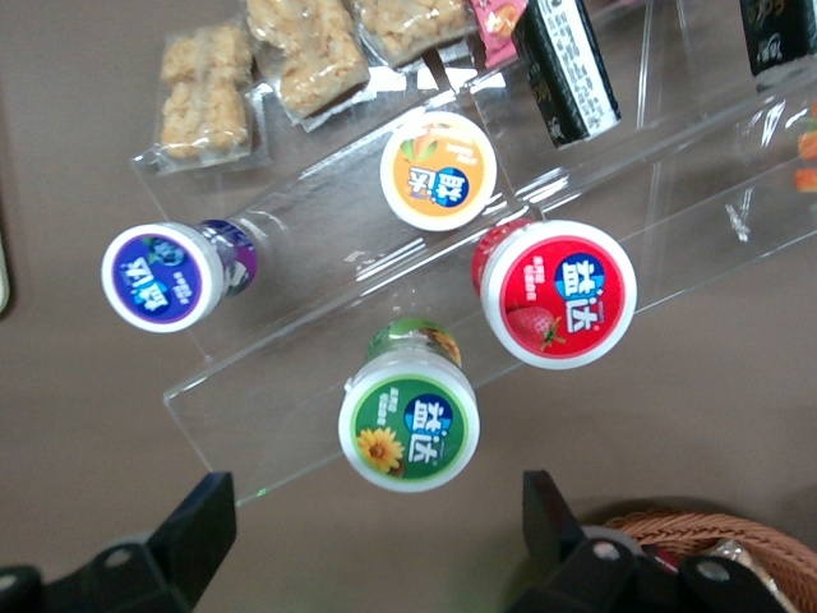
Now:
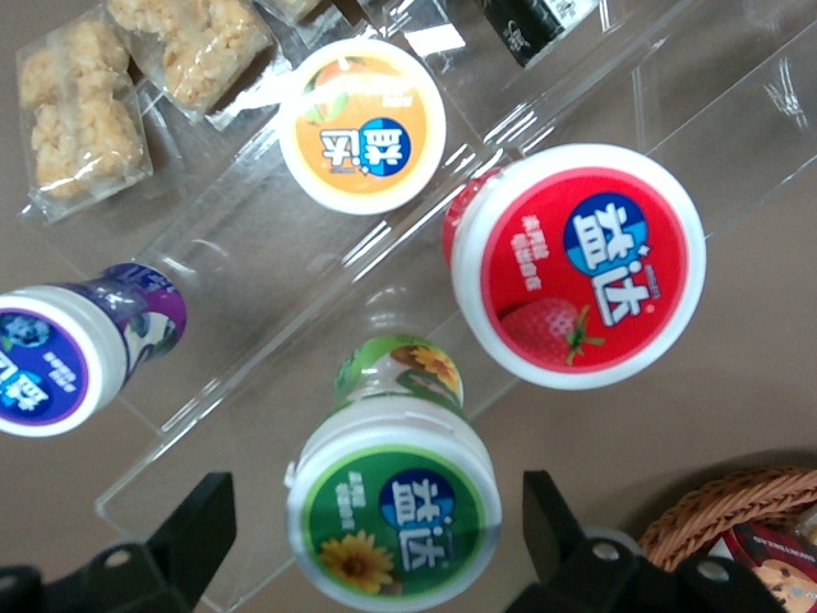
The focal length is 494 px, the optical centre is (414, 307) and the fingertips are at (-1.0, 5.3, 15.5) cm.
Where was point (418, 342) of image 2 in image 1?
[438, 328]
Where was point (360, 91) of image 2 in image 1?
[444, 147]
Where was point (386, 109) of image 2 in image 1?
[458, 163]
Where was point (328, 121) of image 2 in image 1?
[417, 162]
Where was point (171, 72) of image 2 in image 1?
[287, 82]
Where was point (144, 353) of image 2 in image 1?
[227, 290]
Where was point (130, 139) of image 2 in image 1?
[241, 125]
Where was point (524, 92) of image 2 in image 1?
[553, 164]
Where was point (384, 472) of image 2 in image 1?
[413, 392]
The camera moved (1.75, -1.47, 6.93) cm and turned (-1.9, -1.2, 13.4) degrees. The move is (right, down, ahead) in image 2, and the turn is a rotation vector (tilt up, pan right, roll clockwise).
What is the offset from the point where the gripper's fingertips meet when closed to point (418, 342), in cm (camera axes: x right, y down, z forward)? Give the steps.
In image 1: (438, 328)
Lens distortion: small
With the camera's turn undone = (438, 328) rotated by (1.9, 1.2, -13.4) degrees = (451, 304)
Shift in y = 304 - 342 = -38 px
Pixels from centre = 304 - 307 = -3 px
Depth = (focal length · move down - pixels from centre · move ahead) / shift = (494 · (-1.47) - (-3) · 6.93) / (-38) = (-726.18 - (-20.79)) / (-38) = -705.39 / (-38) = 18.6 cm
Right of the camera = (x - centre x) · depth / focal length = (418 - 414) · 18.6 / 494 = 0.2 cm
Down from the camera = (y - centre y) · depth / focal length = (342 - 307) · 18.6 / 494 = 1.3 cm
From the fingertips = (right, down, depth) - fingertips = (0.2, 1.3, 18.6) - (-1.0, 5.3, 15.5) = (1.2, -4.0, 3.1) cm
Is that point where the fingertips would close? no
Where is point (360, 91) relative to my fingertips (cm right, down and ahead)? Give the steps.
In image 1: (444, 147)
Lens distortion: small
With the camera's turn undone = (444, 147) rotated by (1.9, 1.2, -13.4) degrees = (414, 125)
Shift in x = 414 - 360 = 54 px
Pixels from centre = 414 - 414 = 0 px
Depth = (focal length · move right - pixels from centre · move ahead) / shift = (494 · 1.75 - 0 · 6.93) / 54 = (864.5 - 0) / 54 = 864.5 / 54 = 16.0 cm
Right of the camera = (x - centre x) · depth / focal length = (360 - 414) · 16.0 / 494 = -1.7 cm
Down from the camera = (y - centre y) · depth / focal length = (91 - 307) · 16.0 / 494 = -7.0 cm
From the fingertips = (right, down, depth) - fingertips = (-1.7, -7.0, 16.0) - (-1.0, 5.3, 15.5) = (-0.7, -12.3, 0.5) cm
Is that point where the fingertips would close? no
